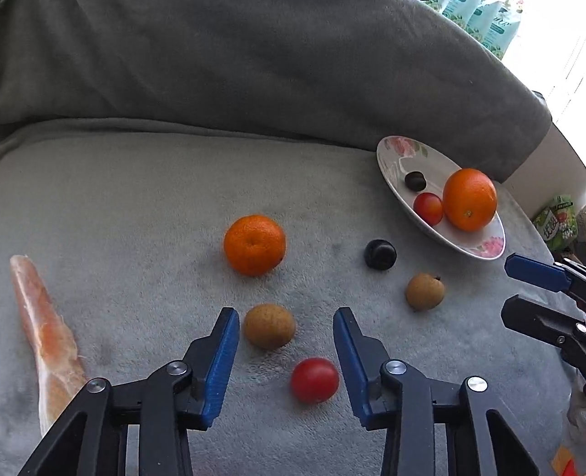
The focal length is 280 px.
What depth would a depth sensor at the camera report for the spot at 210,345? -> 0.088 m
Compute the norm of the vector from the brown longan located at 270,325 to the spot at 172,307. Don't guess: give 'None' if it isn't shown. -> 0.058 m
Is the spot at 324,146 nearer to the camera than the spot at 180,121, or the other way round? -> the spot at 180,121
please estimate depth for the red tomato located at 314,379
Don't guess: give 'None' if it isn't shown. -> 0.124 m
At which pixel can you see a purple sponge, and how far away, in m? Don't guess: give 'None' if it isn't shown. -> None
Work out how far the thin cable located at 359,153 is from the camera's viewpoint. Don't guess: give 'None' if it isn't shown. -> None
